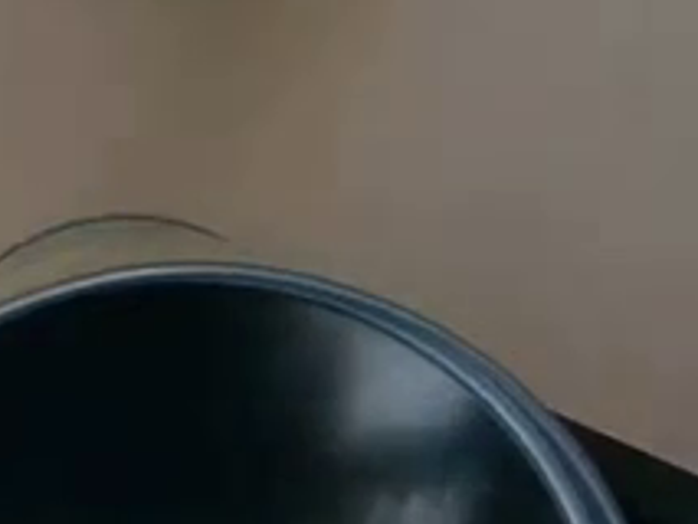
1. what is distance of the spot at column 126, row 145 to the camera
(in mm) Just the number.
184
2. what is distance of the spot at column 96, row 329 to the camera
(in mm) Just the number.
77
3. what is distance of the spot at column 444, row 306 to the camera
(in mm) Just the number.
176
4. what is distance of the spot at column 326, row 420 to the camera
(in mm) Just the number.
82
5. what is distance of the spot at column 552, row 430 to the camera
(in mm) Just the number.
82
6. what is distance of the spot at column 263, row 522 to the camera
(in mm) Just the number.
81
